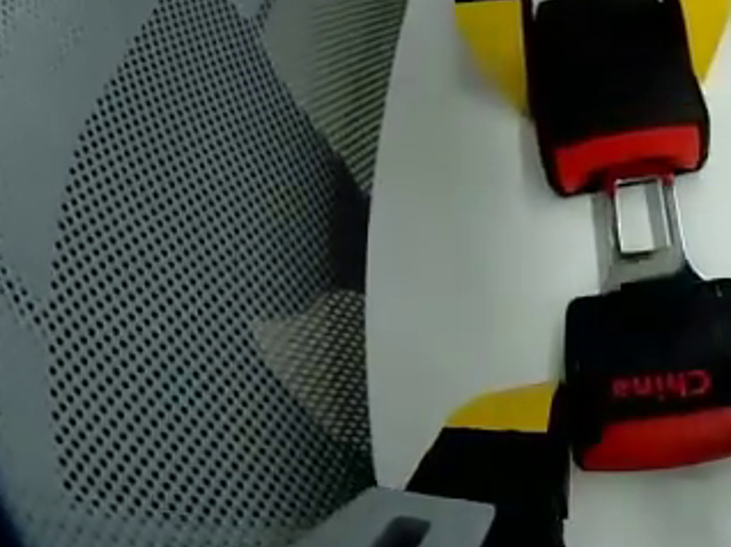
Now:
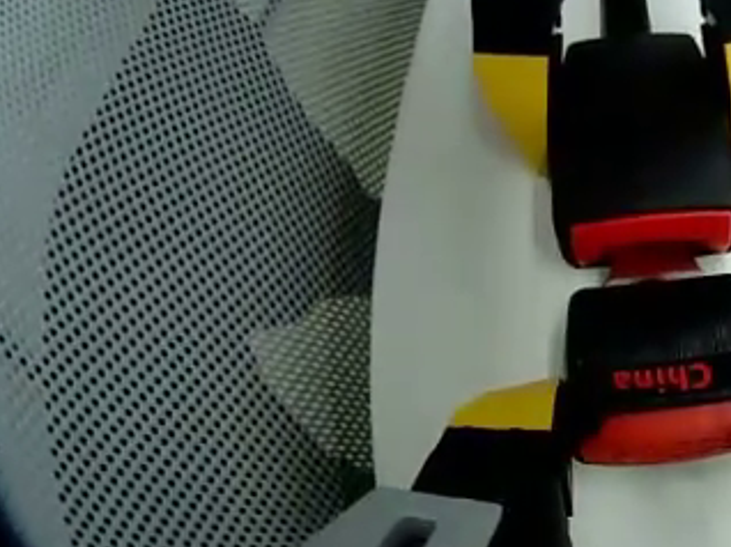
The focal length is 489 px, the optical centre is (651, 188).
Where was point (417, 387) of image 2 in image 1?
[410, 309]
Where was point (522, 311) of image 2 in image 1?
[506, 231]
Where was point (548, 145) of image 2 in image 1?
[527, 83]
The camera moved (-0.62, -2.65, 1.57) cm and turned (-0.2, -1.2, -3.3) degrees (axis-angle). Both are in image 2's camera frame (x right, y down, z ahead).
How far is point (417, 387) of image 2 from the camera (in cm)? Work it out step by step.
Match in image 1: (410, 309)
Lens distortion: too large to triangulate
Depth: about 12.9 cm
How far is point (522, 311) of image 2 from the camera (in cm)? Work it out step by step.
Match in image 1: (506, 231)
Lens distortion: small
Corrected for the turn = (506, 231) rotated by (0.2, 1.2, 3.3) degrees = (515, 221)
Parallax in y = 221 - 311 = -90 px
Pixels from centre = 221 - 188 = 33 px
Depth = (focal length * move down - pixels from centre * move ahead) / parallax = (489 * (-2.65) - 33 * 1.57) / (-90) = (-1295.85 - 51.81) / (-90) = -1347.66 / (-90) = 15.0 cm
